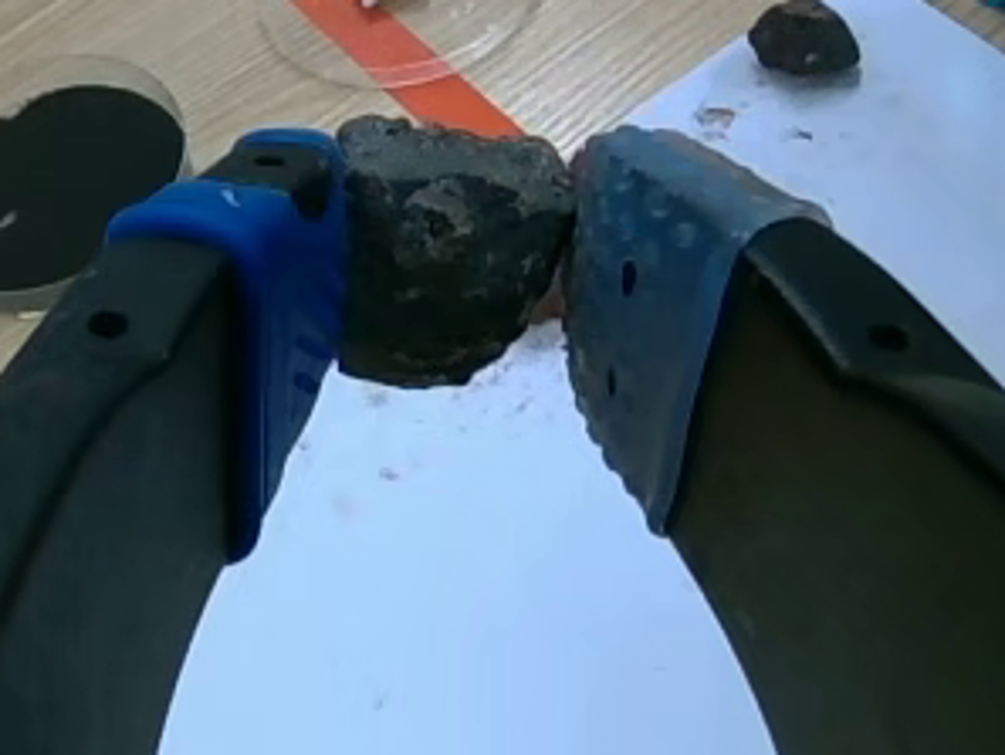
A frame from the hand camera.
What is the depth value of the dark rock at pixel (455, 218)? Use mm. 142 millimetres
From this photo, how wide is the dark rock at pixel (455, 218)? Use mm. 23 millimetres
